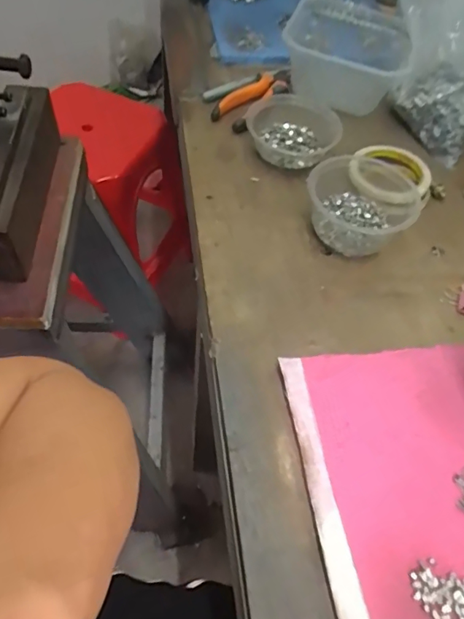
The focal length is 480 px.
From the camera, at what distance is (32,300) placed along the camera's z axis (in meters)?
0.498

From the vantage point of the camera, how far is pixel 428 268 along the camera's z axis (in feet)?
1.723

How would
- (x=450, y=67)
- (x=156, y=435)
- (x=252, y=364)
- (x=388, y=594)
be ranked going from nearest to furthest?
(x=388, y=594) < (x=252, y=364) < (x=450, y=67) < (x=156, y=435)

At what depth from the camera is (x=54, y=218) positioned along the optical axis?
0.563m

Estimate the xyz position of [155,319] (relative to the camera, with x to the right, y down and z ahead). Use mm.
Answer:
(-163, 22, 1031)

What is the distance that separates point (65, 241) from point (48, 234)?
0.021 m

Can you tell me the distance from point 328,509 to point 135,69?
60.68 inches

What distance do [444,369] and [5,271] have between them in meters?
0.441

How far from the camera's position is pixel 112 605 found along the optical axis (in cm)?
51.3

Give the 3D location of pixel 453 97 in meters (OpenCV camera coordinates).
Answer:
(0.279, -0.267, 0.609)

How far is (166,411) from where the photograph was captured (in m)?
1.140

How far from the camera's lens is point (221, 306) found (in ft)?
1.561

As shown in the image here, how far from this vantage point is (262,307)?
485mm

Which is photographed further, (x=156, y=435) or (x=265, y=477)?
(x=156, y=435)

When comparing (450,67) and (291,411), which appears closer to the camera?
(291,411)

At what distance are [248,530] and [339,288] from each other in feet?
0.824

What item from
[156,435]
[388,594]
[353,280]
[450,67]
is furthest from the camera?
[156,435]

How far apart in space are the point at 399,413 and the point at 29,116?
0.526m

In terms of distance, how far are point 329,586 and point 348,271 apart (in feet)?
0.973

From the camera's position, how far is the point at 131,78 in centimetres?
149.3

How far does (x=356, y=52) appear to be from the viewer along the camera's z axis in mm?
725

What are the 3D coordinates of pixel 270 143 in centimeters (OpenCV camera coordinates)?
(4.7, -20.5, 59.7)
